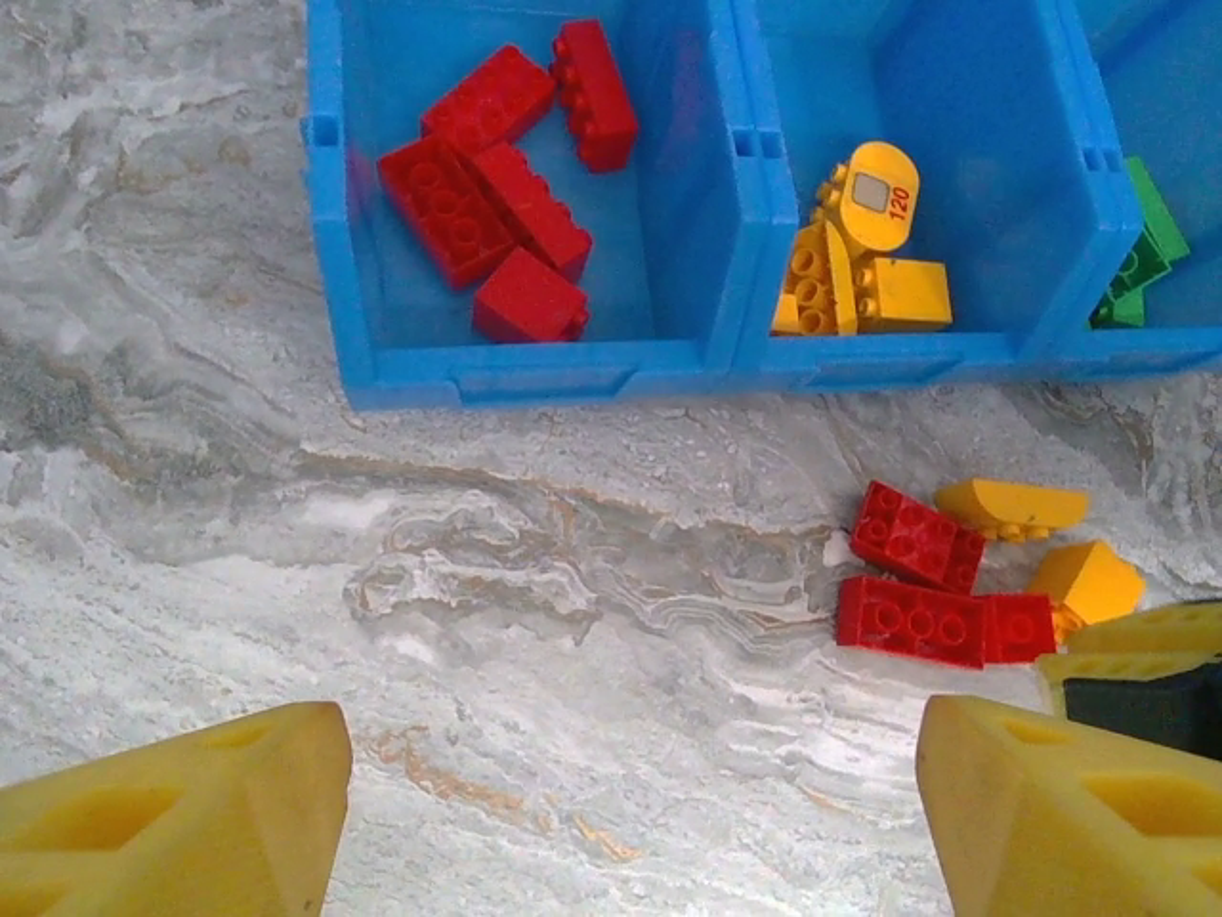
Input: How wide is the yellow lego @ (1007,511) from the gripper's point of view?
Output: Around 0.027 metres.
Input: Please tell me how long the red two-by-four brick @ (884,616) is.
Output: Around 0.067 metres.
Input: Judging by the image, how wide do you think the red two-by-four brick @ (884,616) is?
Output: Around 0.032 metres.
Input: Depth estimate for the yellow lego @ (1007,511), please.
Output: Around 0.348 metres.
